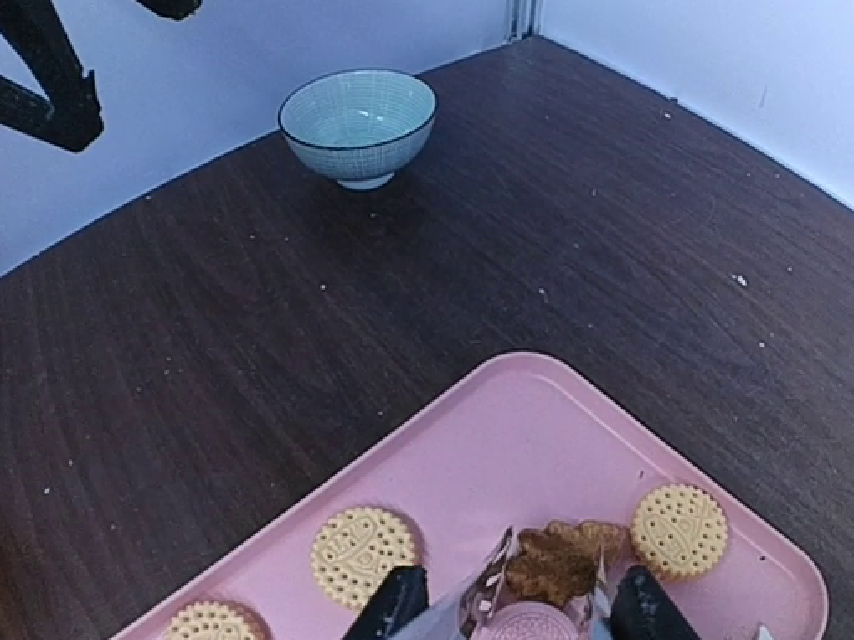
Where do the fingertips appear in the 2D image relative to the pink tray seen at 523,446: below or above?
The fingertips appear below the pink tray seen at 523,446 in the 2D image.
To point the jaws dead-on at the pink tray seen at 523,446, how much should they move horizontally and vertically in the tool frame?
The sideways and vertical offset from the gripper's axis to the pink tray seen at 523,446 is 0.4 centimetres to the right and 9.5 centimetres down.
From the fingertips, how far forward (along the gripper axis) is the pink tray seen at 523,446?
15.7 centimetres more.
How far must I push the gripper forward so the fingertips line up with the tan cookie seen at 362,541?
9.9 centimetres.
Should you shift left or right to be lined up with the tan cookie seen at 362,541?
I'd say left.
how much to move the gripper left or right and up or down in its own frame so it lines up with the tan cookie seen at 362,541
It's 6.6 centimetres to the left and 10.5 centimetres down.
